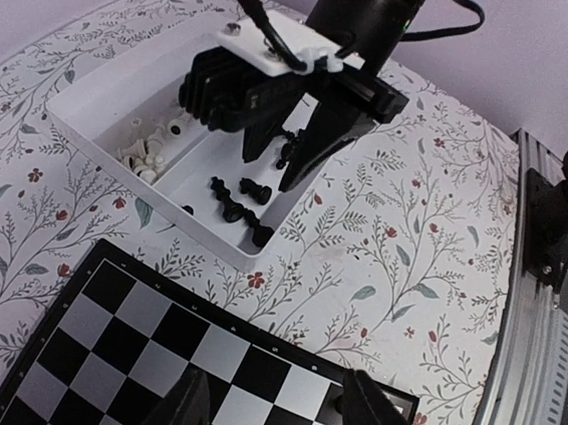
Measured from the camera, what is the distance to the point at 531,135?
1.689 feet

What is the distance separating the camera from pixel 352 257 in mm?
301

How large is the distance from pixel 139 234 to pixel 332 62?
0.20 m

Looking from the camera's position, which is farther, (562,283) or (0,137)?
(562,283)

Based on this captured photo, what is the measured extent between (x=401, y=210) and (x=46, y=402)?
0.36 m

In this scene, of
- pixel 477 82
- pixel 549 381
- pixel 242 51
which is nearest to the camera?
pixel 242 51

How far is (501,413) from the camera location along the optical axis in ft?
0.80

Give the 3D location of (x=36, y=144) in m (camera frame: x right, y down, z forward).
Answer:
(-0.256, -0.071, 0.286)

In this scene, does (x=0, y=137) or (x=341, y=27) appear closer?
(x=341, y=27)

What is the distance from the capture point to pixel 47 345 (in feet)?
0.62

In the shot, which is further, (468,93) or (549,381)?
(468,93)

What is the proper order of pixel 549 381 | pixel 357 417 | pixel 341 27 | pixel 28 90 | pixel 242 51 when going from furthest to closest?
pixel 28 90 → pixel 549 381 → pixel 341 27 → pixel 242 51 → pixel 357 417

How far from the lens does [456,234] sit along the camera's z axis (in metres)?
0.34

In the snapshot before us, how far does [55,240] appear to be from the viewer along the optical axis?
245 millimetres

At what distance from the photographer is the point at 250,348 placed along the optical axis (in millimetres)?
226

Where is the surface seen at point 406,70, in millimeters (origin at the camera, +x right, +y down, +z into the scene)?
(202, -231, 503)

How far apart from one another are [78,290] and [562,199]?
526 millimetres

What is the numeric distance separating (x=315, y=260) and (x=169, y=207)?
129 mm

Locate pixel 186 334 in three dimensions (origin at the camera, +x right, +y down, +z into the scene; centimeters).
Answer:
(-6.8, 8.5, 22.1)

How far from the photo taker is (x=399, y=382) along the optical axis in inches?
9.80

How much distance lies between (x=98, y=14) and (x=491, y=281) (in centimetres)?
65.9

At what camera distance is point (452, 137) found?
1.424ft

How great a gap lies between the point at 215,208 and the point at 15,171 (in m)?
0.21
